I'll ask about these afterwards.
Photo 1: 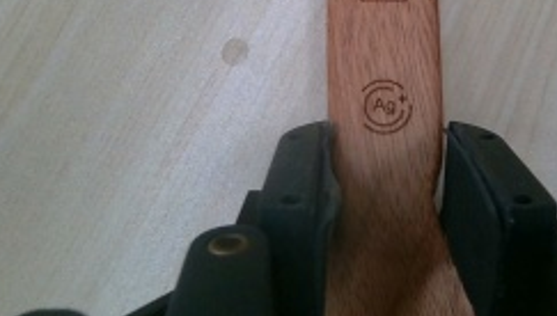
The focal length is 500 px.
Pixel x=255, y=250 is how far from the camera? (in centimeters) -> Seen from the camera, pixel x=255, y=250 lies at a depth of 7 centimeters.
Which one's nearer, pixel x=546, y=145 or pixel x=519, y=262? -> Between pixel x=546, y=145 and pixel x=519, y=262, the lens is nearest to pixel x=519, y=262.
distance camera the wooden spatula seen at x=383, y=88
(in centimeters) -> The range from the camera to the wooden spatula seen at x=383, y=88 is 9 centimeters.
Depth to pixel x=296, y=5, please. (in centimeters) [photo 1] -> From where the picture was taken, pixel x=296, y=5 is about 12 centimeters away.
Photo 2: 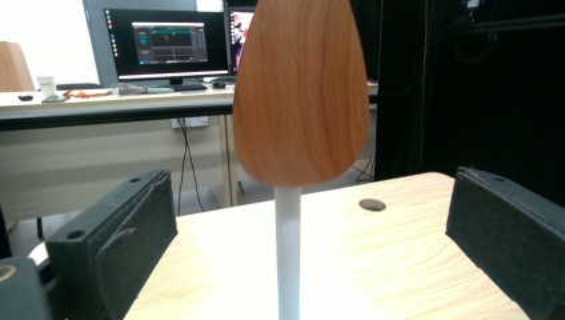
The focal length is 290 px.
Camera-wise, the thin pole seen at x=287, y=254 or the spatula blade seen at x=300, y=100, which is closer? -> In the depth comparison of the thin pole seen at x=287, y=254 and the spatula blade seen at x=300, y=100, the closer one is the spatula blade.
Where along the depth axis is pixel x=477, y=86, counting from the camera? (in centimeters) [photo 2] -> By my estimate, pixel x=477, y=86 is 133 centimeters from the camera.
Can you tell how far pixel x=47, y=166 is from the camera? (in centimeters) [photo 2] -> The image puts pixel x=47, y=166 at a depth of 126 centimeters.
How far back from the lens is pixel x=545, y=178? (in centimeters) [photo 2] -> The camera sees pixel x=545, y=178 at a depth of 114 centimeters.
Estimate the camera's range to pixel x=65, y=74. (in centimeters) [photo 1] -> From where the picture was taken, pixel x=65, y=74 is about 12 centimeters away.
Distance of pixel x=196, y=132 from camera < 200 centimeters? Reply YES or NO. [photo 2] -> YES.
